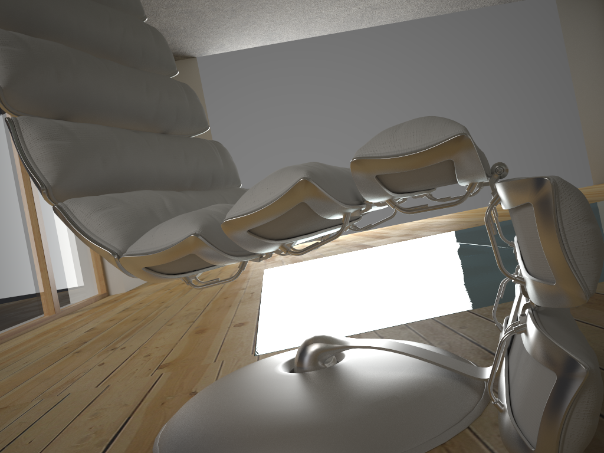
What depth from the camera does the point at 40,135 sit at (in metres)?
0.72

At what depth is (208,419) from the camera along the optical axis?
0.76m

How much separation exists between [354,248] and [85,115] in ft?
10.7

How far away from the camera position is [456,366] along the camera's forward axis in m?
0.78

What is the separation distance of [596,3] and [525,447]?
761 cm

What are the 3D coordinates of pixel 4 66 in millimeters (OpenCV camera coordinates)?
(-416, -202, 731)

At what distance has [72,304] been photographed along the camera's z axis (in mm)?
3416

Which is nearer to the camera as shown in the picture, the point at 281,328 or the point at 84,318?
the point at 281,328

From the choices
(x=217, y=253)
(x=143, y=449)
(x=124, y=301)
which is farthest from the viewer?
(x=124, y=301)

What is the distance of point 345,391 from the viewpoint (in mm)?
733

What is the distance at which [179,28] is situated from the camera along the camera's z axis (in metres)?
5.34

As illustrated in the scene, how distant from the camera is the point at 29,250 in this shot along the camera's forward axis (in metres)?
2.96

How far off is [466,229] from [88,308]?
103 inches

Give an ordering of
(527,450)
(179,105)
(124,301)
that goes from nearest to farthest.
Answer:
(527,450), (179,105), (124,301)

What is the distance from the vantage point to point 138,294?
12.2 ft

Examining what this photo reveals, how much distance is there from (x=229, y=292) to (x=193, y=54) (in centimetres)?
425

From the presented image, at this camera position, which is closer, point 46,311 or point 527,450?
point 527,450

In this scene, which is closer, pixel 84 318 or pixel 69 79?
pixel 69 79

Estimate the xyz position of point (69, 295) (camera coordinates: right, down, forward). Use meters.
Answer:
(-1.51, 0.55, 3.40)

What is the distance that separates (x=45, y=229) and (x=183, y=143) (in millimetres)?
2613

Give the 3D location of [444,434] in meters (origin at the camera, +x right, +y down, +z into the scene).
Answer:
(0.18, 0.28, 0.65)

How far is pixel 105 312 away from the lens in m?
2.93
